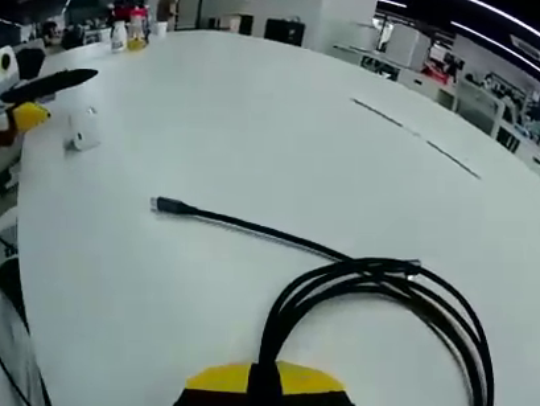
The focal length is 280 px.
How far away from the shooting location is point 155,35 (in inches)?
54.33

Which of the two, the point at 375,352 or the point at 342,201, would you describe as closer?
the point at 375,352

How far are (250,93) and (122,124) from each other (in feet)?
0.752

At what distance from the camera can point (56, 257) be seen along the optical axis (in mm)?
145

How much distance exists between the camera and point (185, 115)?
13.59 inches

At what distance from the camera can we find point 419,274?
175 mm

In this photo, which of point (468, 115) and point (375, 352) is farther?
point (468, 115)

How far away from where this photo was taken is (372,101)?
1.896 ft

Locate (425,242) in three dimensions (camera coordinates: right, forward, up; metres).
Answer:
(0.137, 0.215, -0.030)

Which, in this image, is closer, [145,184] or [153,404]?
[153,404]

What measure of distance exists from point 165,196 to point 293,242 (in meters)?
0.106

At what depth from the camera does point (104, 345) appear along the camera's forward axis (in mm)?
110

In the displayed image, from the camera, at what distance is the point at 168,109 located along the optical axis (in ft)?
1.182

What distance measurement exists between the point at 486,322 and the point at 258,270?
0.185m

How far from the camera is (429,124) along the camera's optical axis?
552mm

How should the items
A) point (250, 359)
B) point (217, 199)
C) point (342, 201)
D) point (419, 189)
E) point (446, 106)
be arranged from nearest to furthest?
1. point (250, 359)
2. point (217, 199)
3. point (342, 201)
4. point (419, 189)
5. point (446, 106)

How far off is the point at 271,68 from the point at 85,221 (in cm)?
64.8

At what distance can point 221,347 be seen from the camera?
124 millimetres

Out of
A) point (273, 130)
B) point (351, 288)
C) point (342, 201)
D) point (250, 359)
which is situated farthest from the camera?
point (273, 130)

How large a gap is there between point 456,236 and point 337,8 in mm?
3266

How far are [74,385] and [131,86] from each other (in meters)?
0.506

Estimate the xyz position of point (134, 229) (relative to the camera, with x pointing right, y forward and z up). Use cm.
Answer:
(-9.4, 17.7, -1.6)

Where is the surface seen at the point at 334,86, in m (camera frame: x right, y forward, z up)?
(0.153, 0.615, 0.281)
